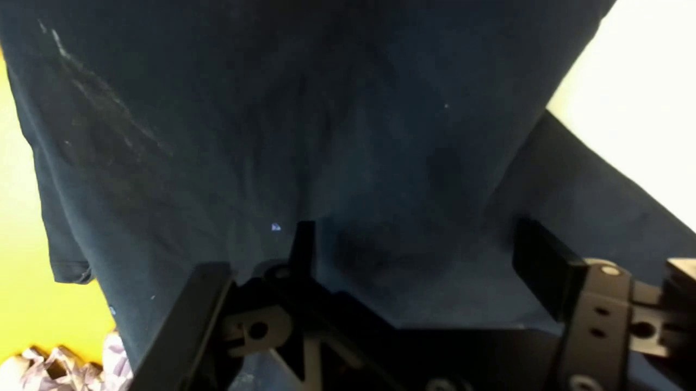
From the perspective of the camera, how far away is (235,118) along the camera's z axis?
0.536ft

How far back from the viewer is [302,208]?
178 millimetres

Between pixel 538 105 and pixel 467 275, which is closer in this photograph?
pixel 538 105

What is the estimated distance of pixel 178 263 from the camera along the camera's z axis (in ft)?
0.625

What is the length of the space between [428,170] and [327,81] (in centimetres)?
5.4

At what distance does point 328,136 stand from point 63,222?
302 mm

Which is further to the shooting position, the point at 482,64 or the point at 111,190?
the point at 111,190

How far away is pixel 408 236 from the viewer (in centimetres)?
16.9

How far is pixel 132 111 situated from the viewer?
0.538ft

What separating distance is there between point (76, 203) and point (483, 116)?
0.579 ft

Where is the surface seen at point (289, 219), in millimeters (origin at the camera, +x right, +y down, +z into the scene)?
(-26, 10, 179)

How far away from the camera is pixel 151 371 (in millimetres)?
78

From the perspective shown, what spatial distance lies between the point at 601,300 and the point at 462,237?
7.8cm

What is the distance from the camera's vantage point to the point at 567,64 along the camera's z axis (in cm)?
14.6

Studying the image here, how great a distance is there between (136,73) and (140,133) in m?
0.025

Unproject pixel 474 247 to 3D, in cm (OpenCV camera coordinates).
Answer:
(5.4, 2.2, 17.2)

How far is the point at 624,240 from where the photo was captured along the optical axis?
17.2 centimetres

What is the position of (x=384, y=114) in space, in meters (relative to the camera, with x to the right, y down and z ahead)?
(0.014, -0.033, 0.159)

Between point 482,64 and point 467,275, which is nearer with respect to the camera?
point 482,64

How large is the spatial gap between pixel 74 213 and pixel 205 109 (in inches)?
3.17

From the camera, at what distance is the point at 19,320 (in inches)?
15.13
